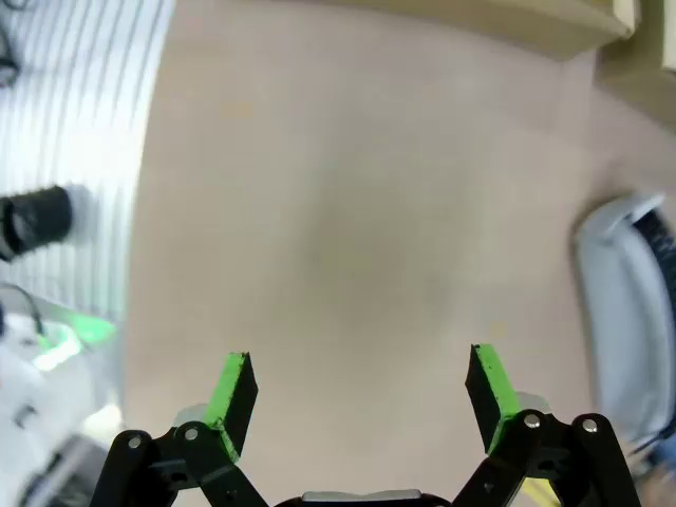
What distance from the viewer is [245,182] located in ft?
0.847

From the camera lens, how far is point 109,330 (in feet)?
1.479

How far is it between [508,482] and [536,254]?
225 millimetres

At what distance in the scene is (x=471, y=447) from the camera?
1.018ft

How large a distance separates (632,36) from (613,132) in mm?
82

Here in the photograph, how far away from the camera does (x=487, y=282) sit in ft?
0.881

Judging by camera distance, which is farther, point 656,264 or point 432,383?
point 432,383

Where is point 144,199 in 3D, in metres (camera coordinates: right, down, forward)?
(-0.146, -0.047, 0.264)

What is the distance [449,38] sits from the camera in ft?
0.735

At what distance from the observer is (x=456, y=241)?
262 millimetres

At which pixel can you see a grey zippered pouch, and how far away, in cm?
(628,318), 21.9 cm

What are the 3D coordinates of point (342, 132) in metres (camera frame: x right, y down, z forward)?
(0.003, -0.085, 0.246)

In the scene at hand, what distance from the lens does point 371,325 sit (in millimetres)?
281

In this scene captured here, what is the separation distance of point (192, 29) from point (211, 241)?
0.521 feet

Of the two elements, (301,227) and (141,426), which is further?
(141,426)

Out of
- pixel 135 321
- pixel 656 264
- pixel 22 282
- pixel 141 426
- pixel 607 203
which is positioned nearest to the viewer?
pixel 656 264

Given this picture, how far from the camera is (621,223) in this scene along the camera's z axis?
20.1 centimetres

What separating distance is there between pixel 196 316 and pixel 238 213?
89 millimetres
